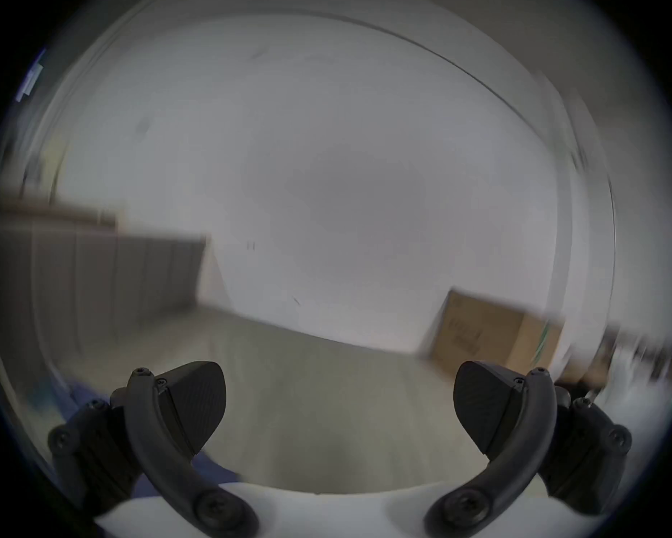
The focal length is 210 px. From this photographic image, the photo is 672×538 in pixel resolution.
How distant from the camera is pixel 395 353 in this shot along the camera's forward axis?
111.3 cm

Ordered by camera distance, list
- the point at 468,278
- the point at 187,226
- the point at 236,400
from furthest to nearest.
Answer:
the point at 468,278 → the point at 187,226 → the point at 236,400

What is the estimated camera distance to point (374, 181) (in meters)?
1.114

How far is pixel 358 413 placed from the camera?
544 mm

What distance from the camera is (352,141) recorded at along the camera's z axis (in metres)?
1.086

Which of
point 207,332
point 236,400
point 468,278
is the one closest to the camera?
point 236,400

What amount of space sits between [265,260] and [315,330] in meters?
0.486

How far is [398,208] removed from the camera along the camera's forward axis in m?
1.137

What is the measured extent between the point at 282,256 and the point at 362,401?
81.2cm

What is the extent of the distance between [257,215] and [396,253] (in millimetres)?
823

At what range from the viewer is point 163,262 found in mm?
632

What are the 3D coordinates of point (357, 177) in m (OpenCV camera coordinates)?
(0.120, -0.525, 1.105)

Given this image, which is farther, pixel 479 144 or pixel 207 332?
pixel 479 144

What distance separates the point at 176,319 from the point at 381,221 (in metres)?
1.188

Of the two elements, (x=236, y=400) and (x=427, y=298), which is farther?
(x=427, y=298)

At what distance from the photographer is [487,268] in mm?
1217

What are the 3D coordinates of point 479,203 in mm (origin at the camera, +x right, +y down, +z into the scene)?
(1009, -459, 1172)

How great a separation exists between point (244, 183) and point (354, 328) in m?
1.062

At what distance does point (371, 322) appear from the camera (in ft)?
3.826

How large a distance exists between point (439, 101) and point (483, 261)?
4.160 ft

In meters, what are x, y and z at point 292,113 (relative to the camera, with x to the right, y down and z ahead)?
(-0.277, -0.980, 1.040)

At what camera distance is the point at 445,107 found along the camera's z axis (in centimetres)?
109.8
